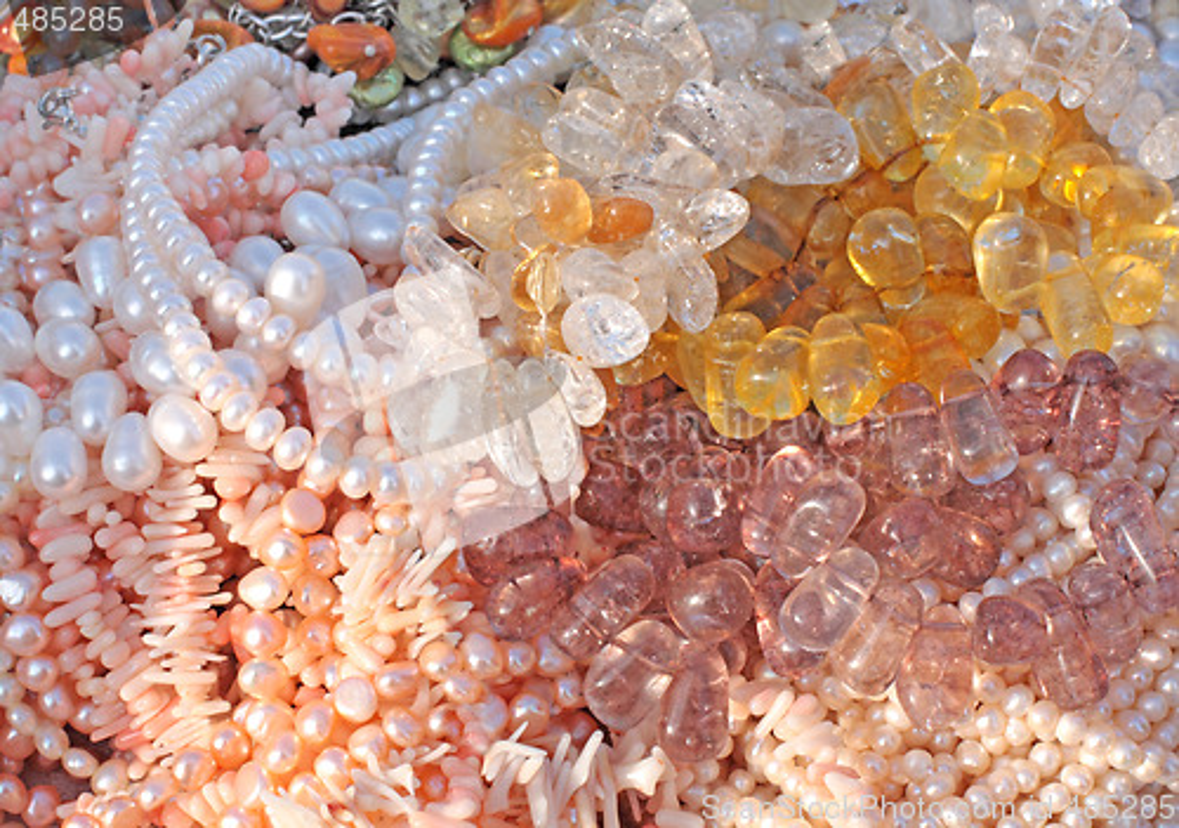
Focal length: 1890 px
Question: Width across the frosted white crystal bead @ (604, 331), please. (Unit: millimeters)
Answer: 11 mm

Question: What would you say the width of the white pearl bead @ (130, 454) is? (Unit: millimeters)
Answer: 8 mm

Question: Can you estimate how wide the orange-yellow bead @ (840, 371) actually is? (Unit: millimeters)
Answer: 10 mm

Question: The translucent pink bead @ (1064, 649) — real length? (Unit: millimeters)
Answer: 20 mm

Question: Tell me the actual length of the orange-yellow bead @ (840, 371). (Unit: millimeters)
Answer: 16 mm

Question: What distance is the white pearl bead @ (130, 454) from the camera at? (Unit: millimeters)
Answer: 272 mm

